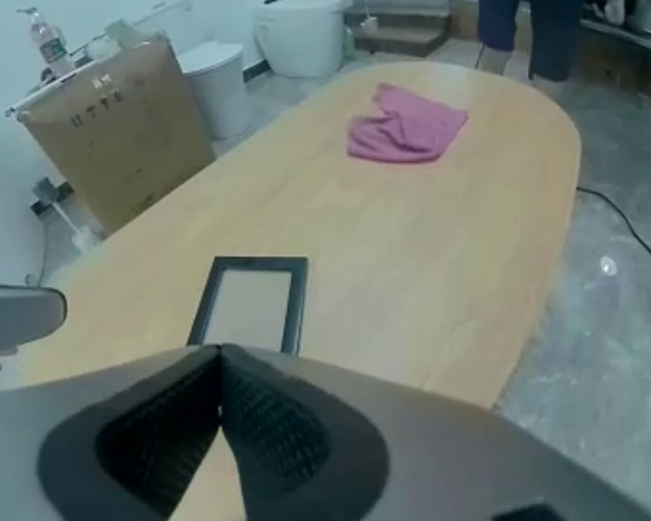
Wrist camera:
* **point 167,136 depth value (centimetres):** 85.0
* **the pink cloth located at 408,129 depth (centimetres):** 42.3
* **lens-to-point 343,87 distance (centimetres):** 57.3
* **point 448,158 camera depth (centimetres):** 41.2
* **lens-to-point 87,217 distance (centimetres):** 113.1
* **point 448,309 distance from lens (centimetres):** 29.1
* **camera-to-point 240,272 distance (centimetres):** 31.9
